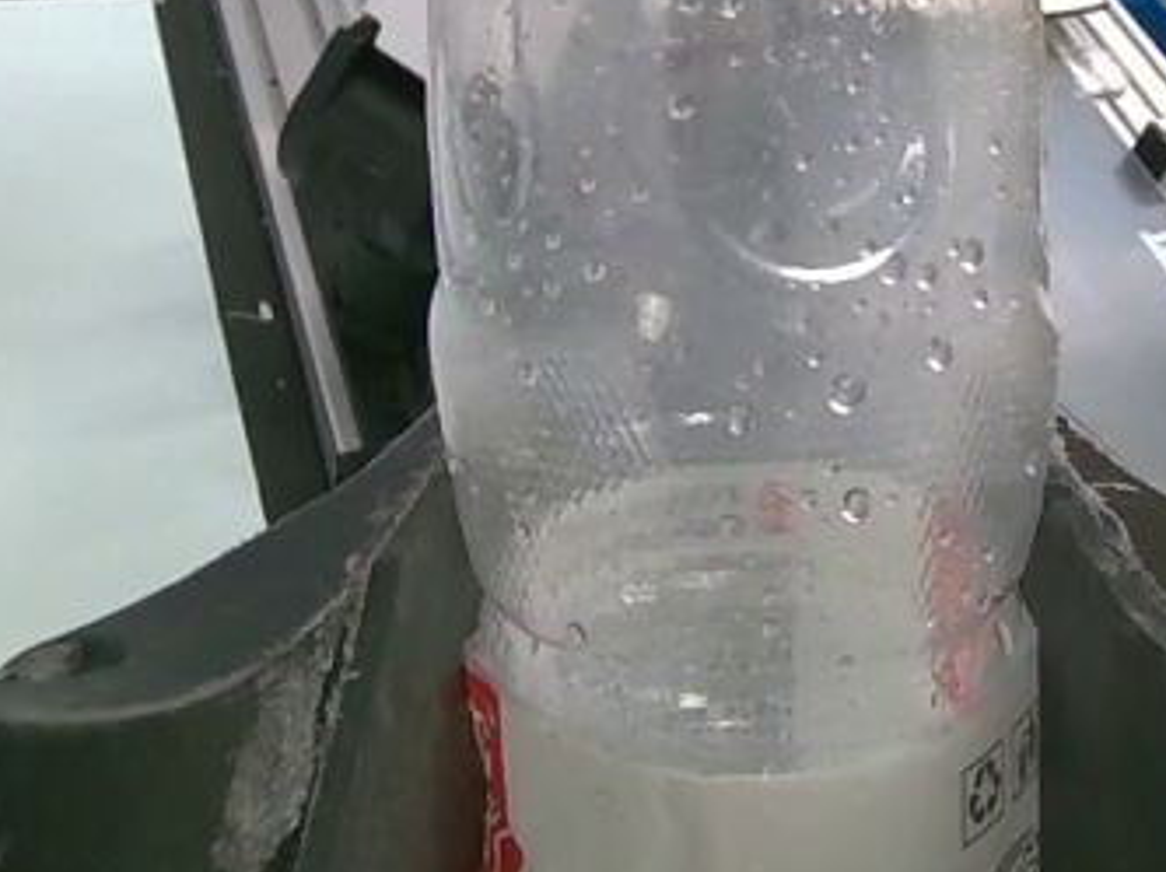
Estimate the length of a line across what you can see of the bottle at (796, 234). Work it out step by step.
Real span ~ 4.8 cm
Edge pixels: (439, 234), (1038, 234)
Span in the image = 1038 - 439 = 599 px
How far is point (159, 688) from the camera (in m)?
0.069
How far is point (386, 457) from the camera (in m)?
0.117
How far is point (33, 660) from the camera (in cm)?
7.7
